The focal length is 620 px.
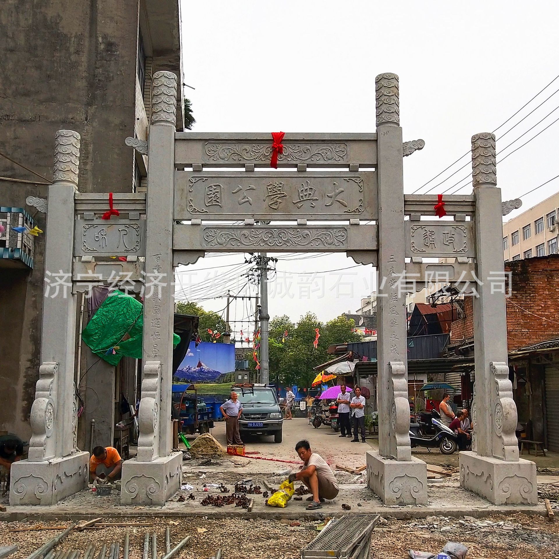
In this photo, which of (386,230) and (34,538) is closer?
(34,538)

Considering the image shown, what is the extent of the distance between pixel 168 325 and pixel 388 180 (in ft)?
13.3

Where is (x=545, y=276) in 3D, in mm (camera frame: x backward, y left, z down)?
(-17531, -7573, -87)

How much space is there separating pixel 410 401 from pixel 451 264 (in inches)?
676

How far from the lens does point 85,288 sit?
969 centimetres

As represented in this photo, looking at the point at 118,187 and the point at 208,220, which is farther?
the point at 118,187

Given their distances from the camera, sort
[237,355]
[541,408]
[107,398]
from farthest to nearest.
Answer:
1. [237,355]
2. [541,408]
3. [107,398]

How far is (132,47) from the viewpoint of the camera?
14188 mm

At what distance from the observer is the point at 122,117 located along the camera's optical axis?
1381 cm

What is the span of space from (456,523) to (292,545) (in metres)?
2.31

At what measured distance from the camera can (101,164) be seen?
1359cm

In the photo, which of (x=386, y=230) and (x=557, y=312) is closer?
(x=386, y=230)

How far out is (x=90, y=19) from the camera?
1412 centimetres

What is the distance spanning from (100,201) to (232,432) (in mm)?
9140

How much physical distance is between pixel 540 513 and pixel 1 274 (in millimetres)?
10801

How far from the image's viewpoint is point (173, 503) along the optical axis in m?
8.53

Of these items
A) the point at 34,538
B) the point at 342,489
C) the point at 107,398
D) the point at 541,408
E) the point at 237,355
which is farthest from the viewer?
the point at 237,355

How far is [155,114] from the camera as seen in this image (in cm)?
970

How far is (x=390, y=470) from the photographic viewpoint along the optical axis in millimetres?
8469

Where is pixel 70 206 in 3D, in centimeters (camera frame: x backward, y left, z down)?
(-952, 323, -112)

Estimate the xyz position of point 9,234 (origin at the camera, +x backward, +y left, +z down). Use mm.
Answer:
(-11883, 5212, -869)

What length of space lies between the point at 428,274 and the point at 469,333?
11.0 meters

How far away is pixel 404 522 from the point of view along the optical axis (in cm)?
782
